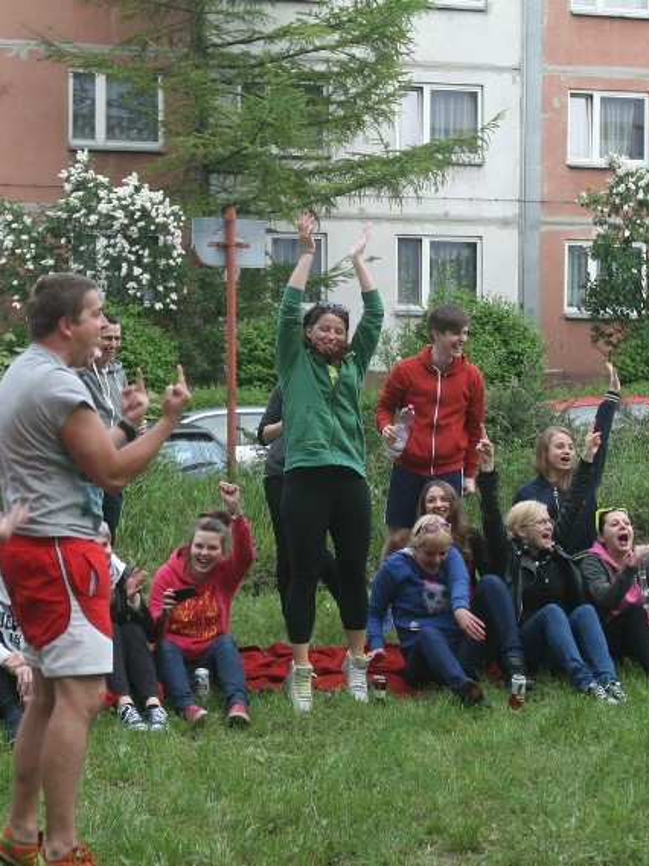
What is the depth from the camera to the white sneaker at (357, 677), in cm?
828.1
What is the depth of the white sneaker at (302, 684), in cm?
803.9
